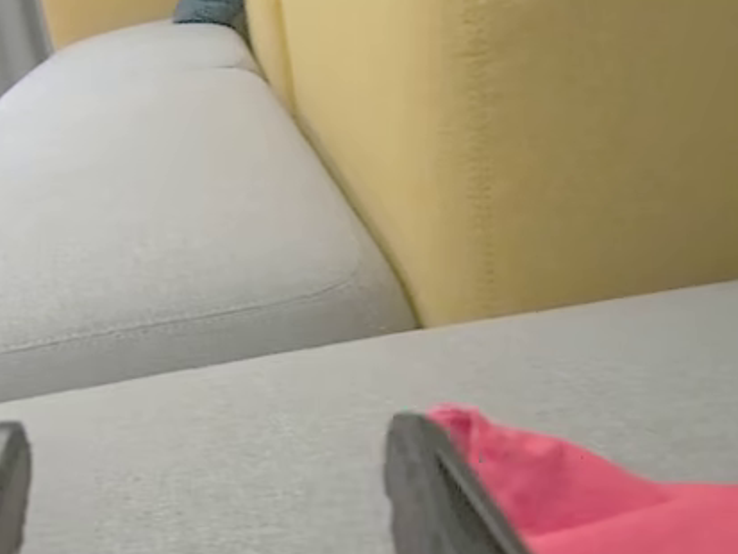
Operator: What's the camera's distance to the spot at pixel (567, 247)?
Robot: 22.6 inches
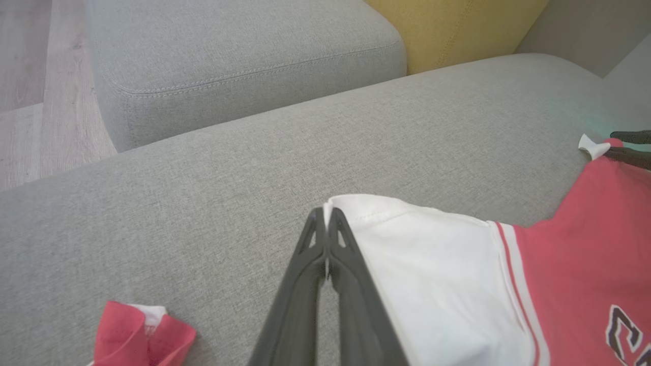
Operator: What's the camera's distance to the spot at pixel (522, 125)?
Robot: 11.4 inches
